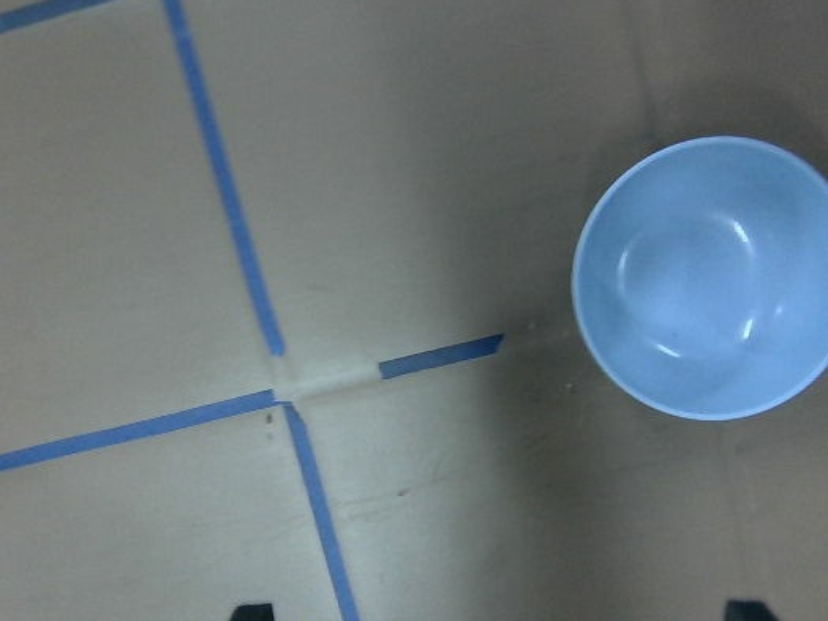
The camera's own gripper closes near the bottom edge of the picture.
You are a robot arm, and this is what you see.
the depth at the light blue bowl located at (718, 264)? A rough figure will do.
Approximately 0.40 m.
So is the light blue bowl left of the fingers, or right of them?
Right!
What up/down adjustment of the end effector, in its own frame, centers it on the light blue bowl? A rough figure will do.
Shift 0.08 m up to line up.
